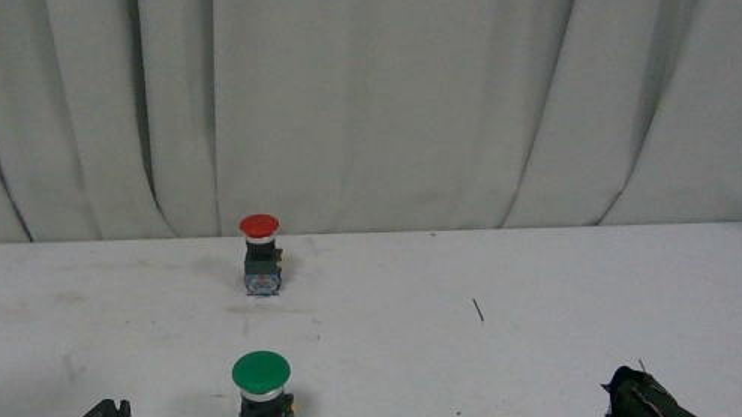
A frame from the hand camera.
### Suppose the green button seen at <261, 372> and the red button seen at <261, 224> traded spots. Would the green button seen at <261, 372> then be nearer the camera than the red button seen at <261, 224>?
no

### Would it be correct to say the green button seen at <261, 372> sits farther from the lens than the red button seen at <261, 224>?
no

